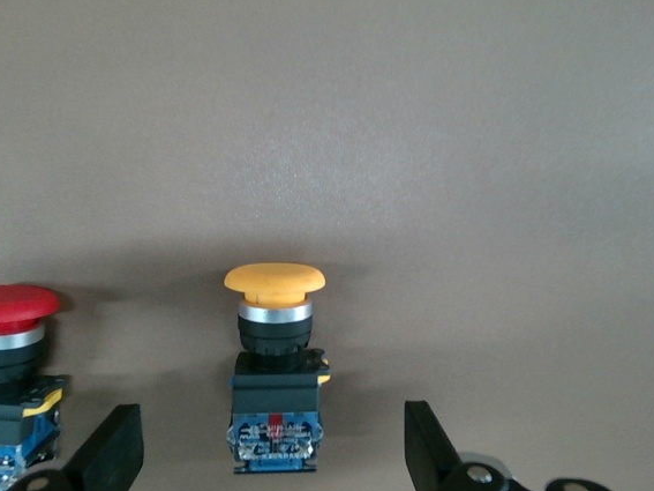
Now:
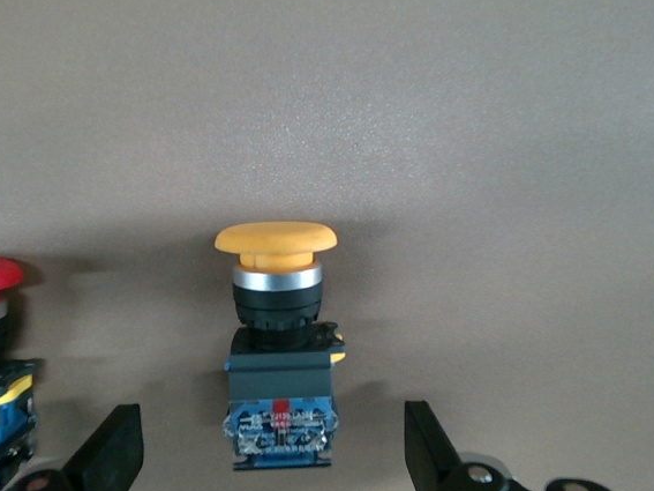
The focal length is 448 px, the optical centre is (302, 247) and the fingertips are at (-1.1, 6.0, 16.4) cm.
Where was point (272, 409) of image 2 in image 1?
[268, 422]
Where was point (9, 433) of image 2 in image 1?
[41, 439]
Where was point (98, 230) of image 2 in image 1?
[123, 265]
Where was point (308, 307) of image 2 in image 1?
[300, 337]
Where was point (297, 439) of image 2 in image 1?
[288, 448]
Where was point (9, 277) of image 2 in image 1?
[48, 306]
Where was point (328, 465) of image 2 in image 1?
[314, 470]
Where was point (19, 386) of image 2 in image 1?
[52, 398]
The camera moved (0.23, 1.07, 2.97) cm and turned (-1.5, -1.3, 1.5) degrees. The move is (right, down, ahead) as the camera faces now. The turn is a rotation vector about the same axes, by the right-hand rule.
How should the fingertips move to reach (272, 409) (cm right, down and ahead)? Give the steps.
Same point in image 1: (268, 422)
Lens distortion: small
Without the rotation = (268, 422) rotated by (1.5, 1.3, -1.5) degrees = (283, 409)
Shift in x = 283 - 272 = 11 px
Pixels from centre = 283 - 302 = -19 px
Depth = (focal length × move right - pixels from centre × move ahead) / shift = (448 × 0.23 - (-19) × 2.97) / 11 = (103.04 - (-56.43)) / 11 = 159.47 / 11 = 14.5 cm
Right of the camera = (x - centre x) × depth / focal length = (272 - 302) × 14.5 / 448 = -1.0 cm
Down from the camera = (y - centre y) × depth / focal length = (409 - 247) × 14.5 / 448 = 5.2 cm
From the fingertips = (right, down, depth) - fingertips = (-1.0, 5.2, 14.5) - (-1.1, 6.0, 16.4) = (0.1, -0.8, -1.9) cm
Between the fingers? yes
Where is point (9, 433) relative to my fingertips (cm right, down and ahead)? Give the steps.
Same point in image 1: (41, 439)
Lens distortion: small
Without the rotation = (41, 439) rotated by (1.5, 1.3, -1.5) degrees = (62, 429)
Shift in x = 62 - 9 = 53 px
Pixels from centre = 62 - 302 = -240 px
Depth = (focal length × move right - pixels from centre × move ahead) / shift = (448 × 0.23 - (-240) × 2.97) / 53 = (103.04 - (-712.8)) / 53 = 815.84 / 53 = 15.4 cm
Right of the camera ≈ -10.2 cm
Down from the camera ≈ 6.5 cm
From the fingertips = (right, down, depth) - fingertips = (-10.2, 6.5, 15.4) - (-1.1, 6.0, 16.4) = (-9.1, 0.5, -1.0) cm
Between the fingers? no
